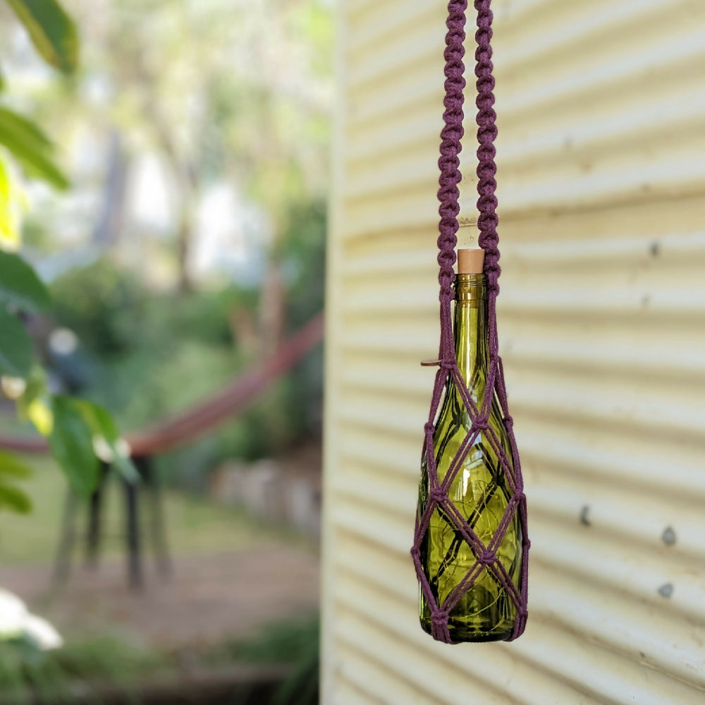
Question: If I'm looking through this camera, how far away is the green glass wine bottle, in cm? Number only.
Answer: 110.5

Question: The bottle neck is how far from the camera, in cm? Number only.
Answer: 112.3

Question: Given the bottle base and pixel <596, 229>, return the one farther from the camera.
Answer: pixel <596, 229>

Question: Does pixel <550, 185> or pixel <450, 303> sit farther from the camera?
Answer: pixel <550, 185>

